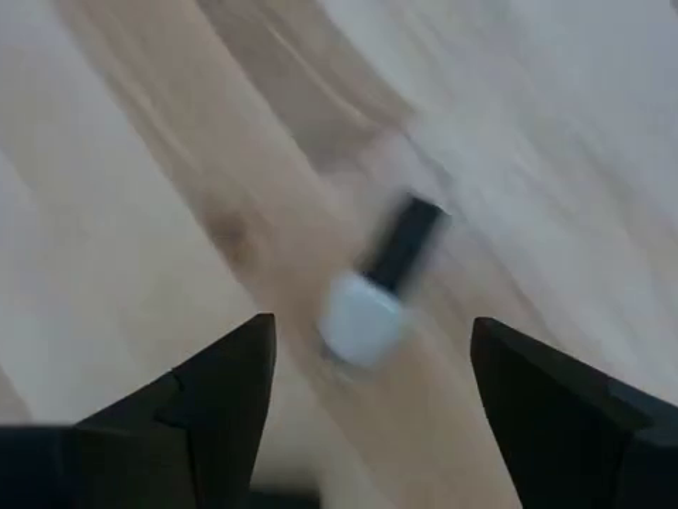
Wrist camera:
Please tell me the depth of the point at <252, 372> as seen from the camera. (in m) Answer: 0.085 meters.
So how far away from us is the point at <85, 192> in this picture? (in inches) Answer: 6.3 inches.
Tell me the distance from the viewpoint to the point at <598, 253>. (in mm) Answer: 152 millimeters.
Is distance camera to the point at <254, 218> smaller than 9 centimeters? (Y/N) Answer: N.
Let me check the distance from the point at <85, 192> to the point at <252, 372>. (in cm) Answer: 11.4 centimeters.
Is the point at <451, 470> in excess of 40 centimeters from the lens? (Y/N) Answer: N.
